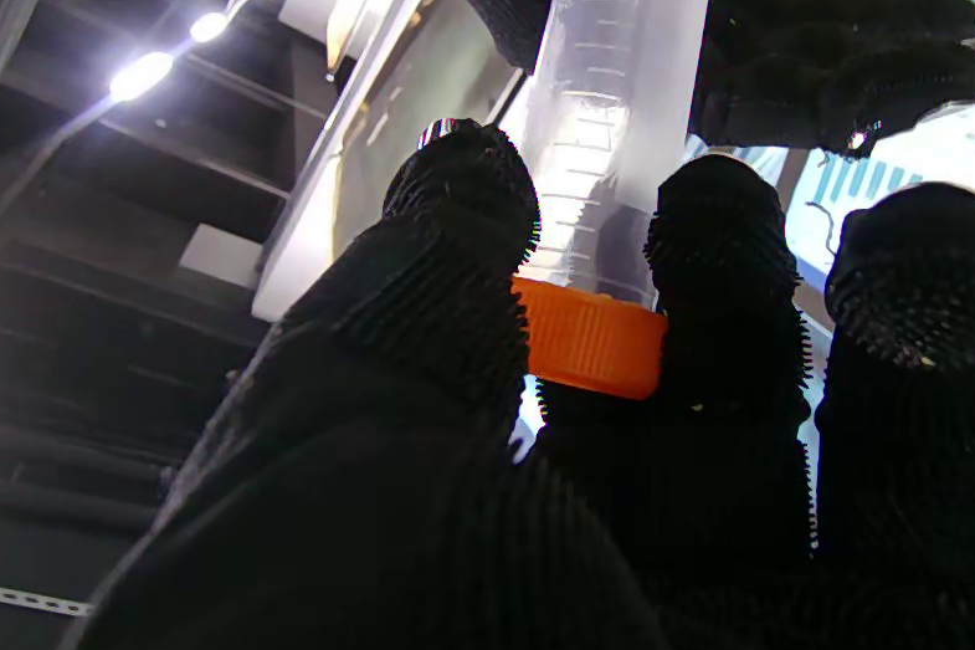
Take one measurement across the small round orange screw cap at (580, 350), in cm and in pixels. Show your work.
Physical size ≈ 1.5 cm
Endpoints: (573, 386), (593, 293)
Size in the image = √((593 - 573)² + (386 - 293)²) = 95 px
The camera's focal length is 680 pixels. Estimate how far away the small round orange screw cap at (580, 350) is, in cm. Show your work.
Distance = focal length · physical size / size in the image = 680 · 1.5 / 95 = 10.7 cm
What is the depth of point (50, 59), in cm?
392.9
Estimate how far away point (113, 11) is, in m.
4.183
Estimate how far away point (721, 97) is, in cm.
15.9
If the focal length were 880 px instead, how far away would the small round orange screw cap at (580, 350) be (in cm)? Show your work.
Distance = focal length · physical size / size in the image = 880 · 1.5 / 95 = 13.9 cm
